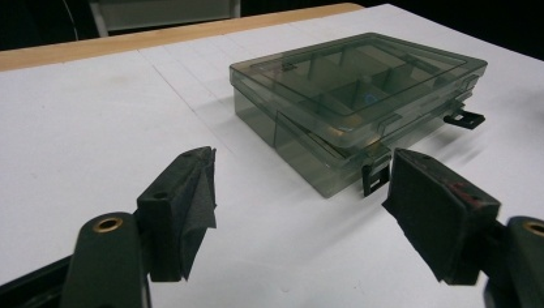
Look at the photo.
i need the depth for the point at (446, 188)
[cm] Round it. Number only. 7
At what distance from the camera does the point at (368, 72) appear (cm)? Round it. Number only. 28
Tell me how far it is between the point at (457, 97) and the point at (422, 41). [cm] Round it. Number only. 27
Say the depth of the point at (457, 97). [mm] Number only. 252
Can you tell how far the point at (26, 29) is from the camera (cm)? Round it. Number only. 120
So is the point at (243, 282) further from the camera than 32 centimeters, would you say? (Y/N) N.
